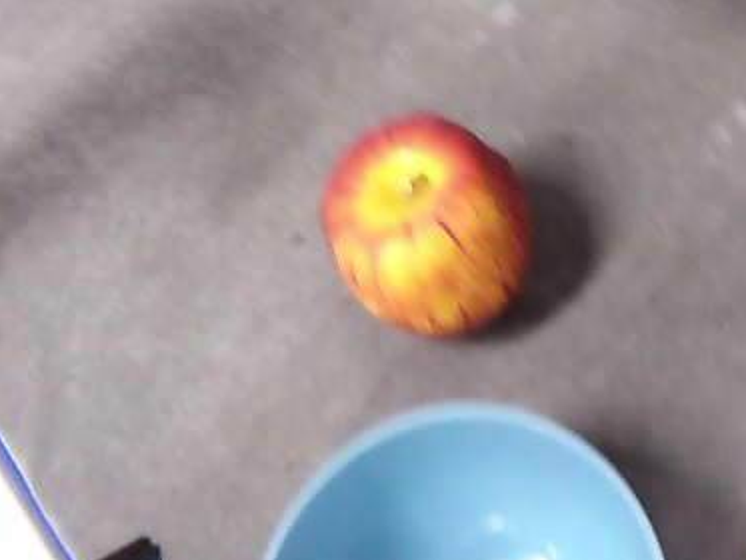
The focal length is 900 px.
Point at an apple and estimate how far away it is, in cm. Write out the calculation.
Position in the image: (425, 211)
Edges: (379, 126), (479, 326)
Size in the image = sqrt((479 - 379)^2 + (326 - 126)^2) = 224 px
Actual size: about 7.7 cm
Depth = focal length * actual size / size in the image = 900 * 7.7 / 224 = 30.9 cm
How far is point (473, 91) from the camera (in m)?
0.39
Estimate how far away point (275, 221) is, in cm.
39.7
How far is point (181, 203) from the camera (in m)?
0.42
